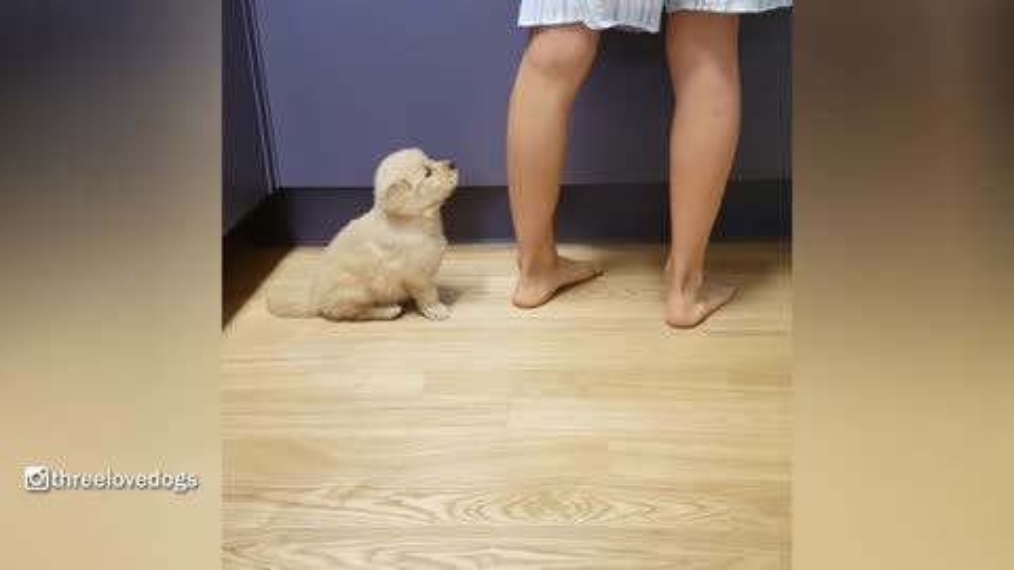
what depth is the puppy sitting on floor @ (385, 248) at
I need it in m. 3.19 m
